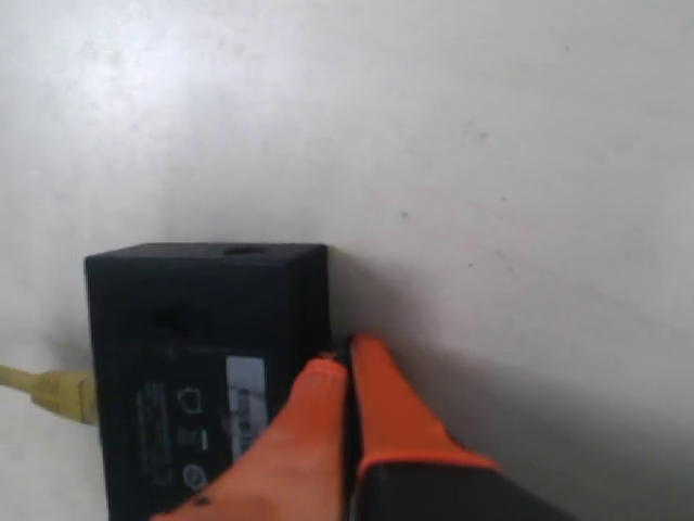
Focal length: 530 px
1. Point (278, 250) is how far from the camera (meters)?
Roughly 0.125 meters.
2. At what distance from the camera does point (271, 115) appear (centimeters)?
Roughly 13.5 centimeters from the viewpoint.
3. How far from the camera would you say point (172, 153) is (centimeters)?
I'd estimate 15.0 centimeters.
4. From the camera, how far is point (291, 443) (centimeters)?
I'd estimate 7.7 centimeters.
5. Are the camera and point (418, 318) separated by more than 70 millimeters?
Yes
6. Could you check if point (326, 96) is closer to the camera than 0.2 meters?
Yes
